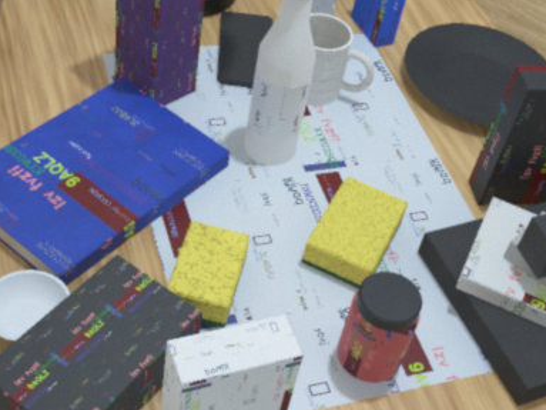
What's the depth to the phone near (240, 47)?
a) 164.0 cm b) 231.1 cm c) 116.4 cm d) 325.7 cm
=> c
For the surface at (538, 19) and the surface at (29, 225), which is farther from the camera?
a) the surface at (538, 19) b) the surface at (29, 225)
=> a
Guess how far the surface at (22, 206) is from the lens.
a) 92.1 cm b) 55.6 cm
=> a
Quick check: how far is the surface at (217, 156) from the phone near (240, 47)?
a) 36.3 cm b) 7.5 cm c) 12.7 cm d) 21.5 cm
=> d
